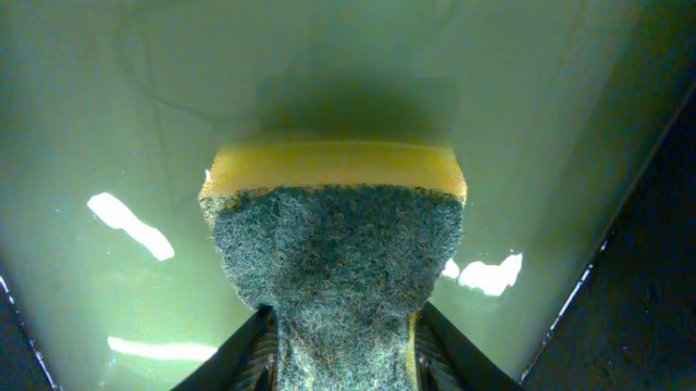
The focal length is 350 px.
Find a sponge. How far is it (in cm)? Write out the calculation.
Location: (334, 216)
Opposite edges: (223, 265), (444, 265)
Size in the image = 444 - 223 = 221 px
Actual size ≈ 4.8 cm
Depth = focal length · actual size / size in the image = 350 · 4.8 / 221 = 7.6 cm
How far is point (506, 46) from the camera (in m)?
0.074
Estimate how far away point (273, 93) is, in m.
0.079
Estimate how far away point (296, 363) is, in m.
0.093
